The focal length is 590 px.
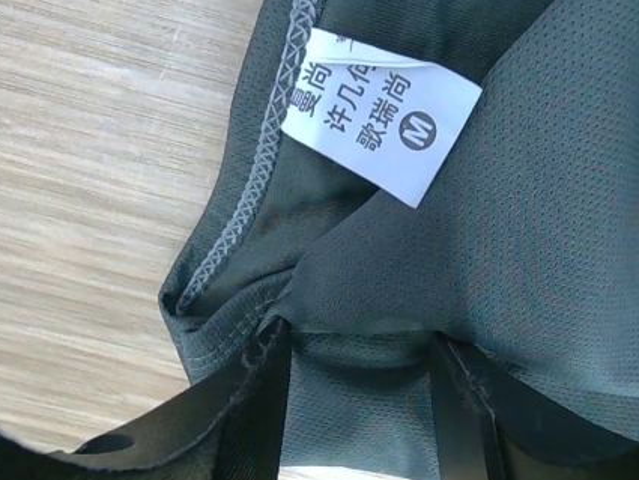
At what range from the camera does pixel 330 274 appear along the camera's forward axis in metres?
0.14

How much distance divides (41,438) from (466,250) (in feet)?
0.46

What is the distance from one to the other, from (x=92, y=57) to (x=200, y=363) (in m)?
0.07

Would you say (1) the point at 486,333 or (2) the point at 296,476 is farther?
(2) the point at 296,476

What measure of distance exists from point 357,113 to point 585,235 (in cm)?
5.6

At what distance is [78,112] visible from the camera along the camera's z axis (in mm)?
136

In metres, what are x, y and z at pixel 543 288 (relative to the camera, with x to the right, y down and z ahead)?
(0.051, 0.011, 0.129)

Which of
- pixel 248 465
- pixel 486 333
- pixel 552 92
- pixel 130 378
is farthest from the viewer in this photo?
pixel 130 378

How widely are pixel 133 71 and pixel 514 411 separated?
10.3 cm

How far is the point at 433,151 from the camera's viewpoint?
0.12 m

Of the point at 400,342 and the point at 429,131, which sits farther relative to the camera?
the point at 400,342

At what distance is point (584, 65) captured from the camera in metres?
0.11

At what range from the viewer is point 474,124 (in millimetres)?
121

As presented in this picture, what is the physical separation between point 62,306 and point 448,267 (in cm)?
10.1

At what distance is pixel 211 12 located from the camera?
123 mm

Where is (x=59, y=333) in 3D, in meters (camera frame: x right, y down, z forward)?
(-0.070, 0.025, 0.165)

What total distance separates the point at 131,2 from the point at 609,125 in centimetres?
10.0

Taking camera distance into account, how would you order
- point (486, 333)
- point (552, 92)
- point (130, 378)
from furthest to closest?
point (130, 378), point (486, 333), point (552, 92)

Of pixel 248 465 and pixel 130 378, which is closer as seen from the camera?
pixel 248 465

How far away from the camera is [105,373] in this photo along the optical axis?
0.555 feet

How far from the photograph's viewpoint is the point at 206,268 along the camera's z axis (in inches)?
5.68

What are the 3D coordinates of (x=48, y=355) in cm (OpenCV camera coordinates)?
(-7.4, 3.2, 16.9)

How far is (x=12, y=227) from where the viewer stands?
0.15 m
